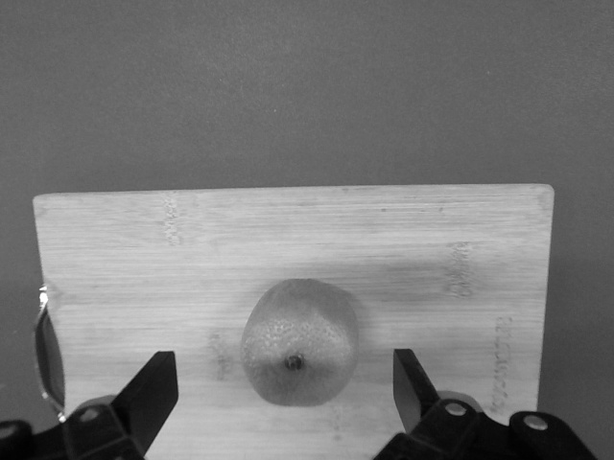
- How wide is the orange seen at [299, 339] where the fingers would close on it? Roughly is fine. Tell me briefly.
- Maybe 7 cm.
